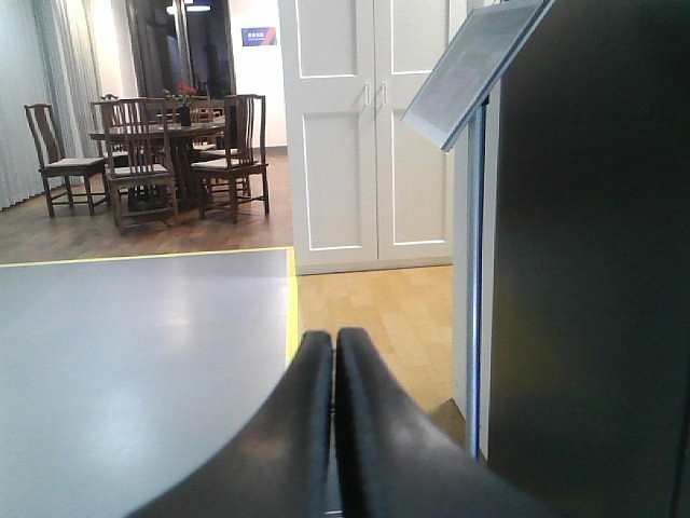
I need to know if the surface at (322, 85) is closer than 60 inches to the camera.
No
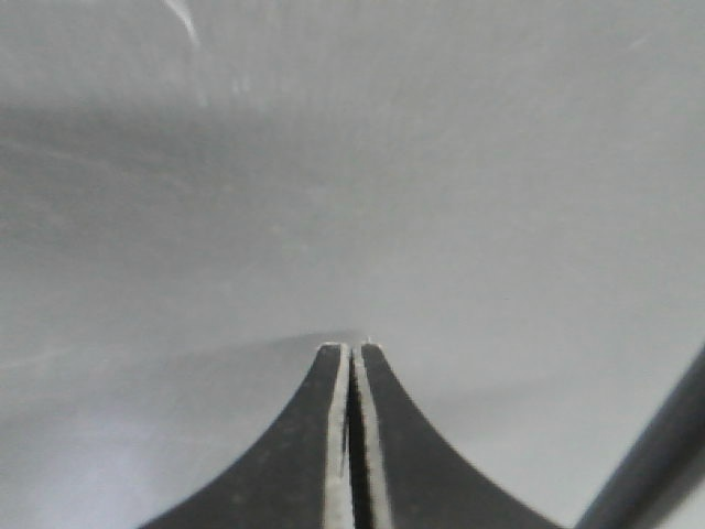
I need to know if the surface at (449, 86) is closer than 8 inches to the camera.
Yes
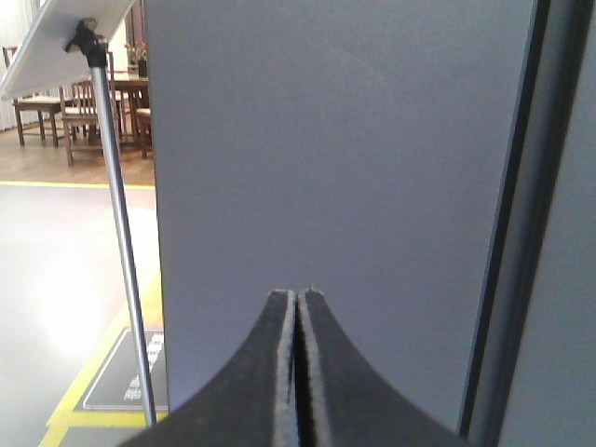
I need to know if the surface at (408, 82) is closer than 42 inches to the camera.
Yes
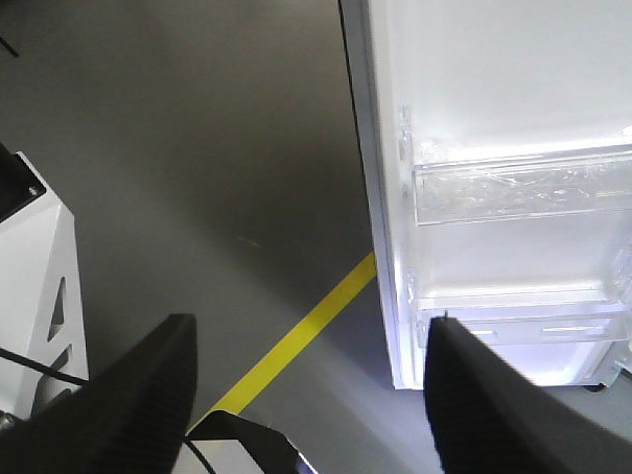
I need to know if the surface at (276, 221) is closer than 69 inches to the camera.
Yes
